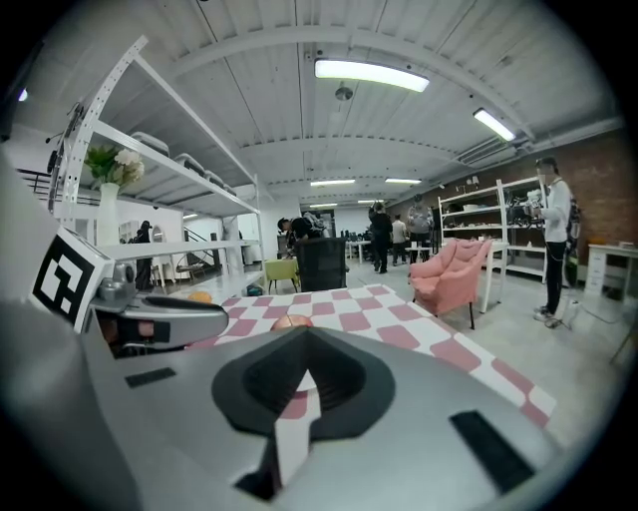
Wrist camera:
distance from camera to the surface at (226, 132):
1.8 m
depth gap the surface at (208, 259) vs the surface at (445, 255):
3.4 m
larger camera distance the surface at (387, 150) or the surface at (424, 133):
the surface at (387, 150)
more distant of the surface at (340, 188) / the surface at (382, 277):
the surface at (340, 188)
